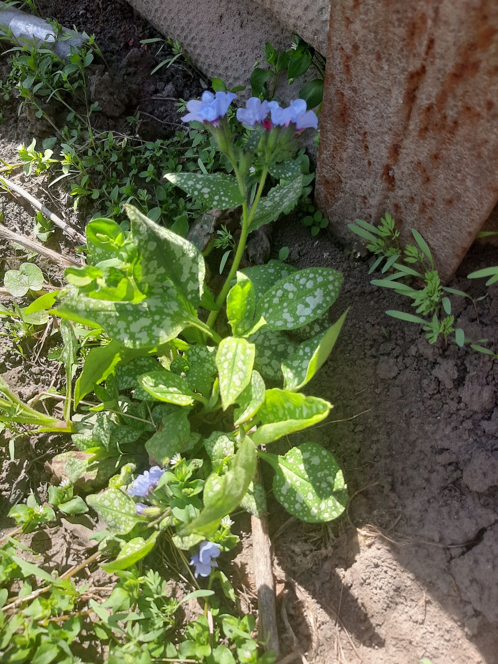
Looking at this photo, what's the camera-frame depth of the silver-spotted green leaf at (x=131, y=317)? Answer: about 31.7cm
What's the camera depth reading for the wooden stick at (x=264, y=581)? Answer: about 33.3cm
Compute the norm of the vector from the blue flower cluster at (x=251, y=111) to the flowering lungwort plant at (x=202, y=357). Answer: about 13.1cm
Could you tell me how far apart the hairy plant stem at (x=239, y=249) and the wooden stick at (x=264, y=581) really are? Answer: about 17.4cm
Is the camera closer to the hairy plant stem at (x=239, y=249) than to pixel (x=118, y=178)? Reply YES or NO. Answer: YES
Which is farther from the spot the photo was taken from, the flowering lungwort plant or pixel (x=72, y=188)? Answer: pixel (x=72, y=188)
